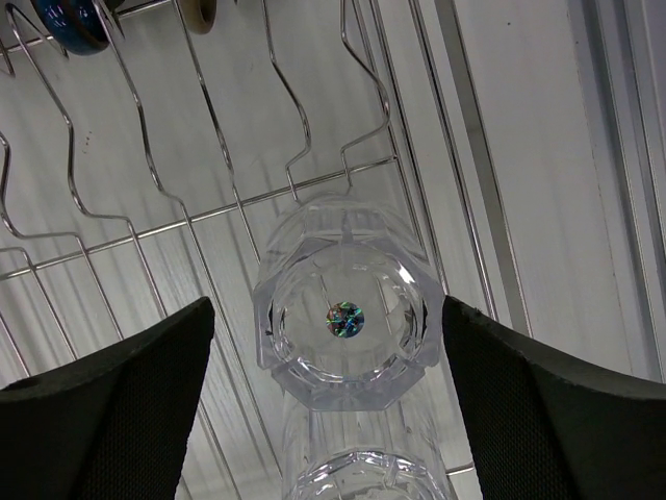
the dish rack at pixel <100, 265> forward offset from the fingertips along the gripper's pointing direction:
7.5 cm.
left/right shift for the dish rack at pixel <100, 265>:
Left by 14.0 cm.
